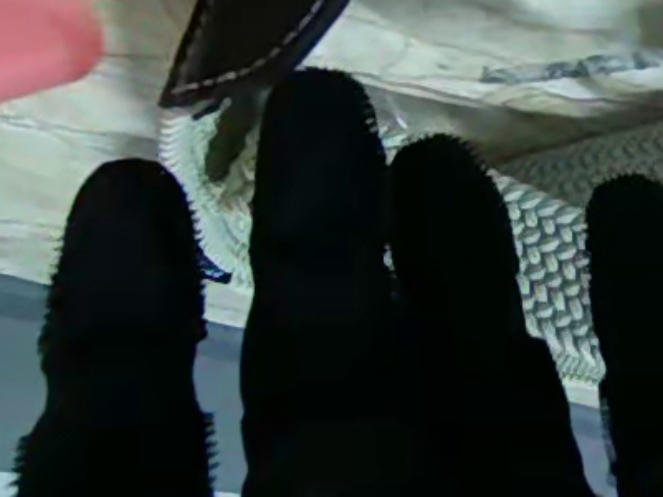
The vector from the surface at <65, 33> to the surface at <543, 45> has a length of one hundred thirteen millimetres.
From the surface at <91, 109> to the surface at <227, 345> it is two hundred eighty-three millimetres.
Out of the surface at <227, 345> and the surface at <91, 109>, closest to the camera is the surface at <91, 109>.
